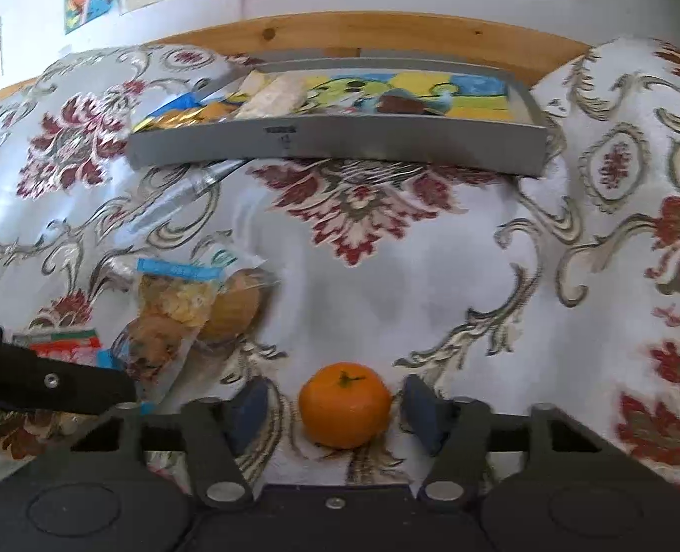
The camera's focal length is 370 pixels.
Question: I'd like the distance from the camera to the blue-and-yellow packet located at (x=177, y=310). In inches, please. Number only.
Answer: 6.9

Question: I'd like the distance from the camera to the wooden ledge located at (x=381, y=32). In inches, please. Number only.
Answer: 15.8

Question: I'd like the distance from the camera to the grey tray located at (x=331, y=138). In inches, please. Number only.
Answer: 9.6

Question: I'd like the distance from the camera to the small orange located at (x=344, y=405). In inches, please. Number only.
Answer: 5.2

